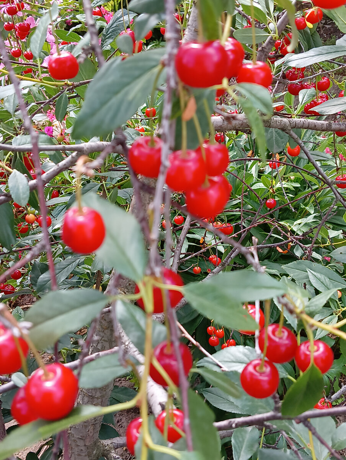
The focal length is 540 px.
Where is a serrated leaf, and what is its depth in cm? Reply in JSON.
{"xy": [18, 188], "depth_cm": 35.9}
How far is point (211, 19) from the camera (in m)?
0.21
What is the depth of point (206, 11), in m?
0.20
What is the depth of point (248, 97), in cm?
23.6
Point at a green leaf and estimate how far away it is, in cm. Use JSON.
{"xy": [232, 296], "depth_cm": 21.6}
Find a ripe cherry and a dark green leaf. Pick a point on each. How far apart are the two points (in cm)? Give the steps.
Ripe cherry: pixel (52, 391), depth ~ 20.7 cm
Dark green leaf: pixel (304, 393), depth ~ 25.5 cm
Difference across the image ~ 10.9 cm
Depth difference = 25.5 - 20.7 = 4.8 cm
Straight-line distance = sqrt(difference across the image**2 + depth difference**2) = sqrt(10.9**2 + 4.8**2) = 11.9 cm
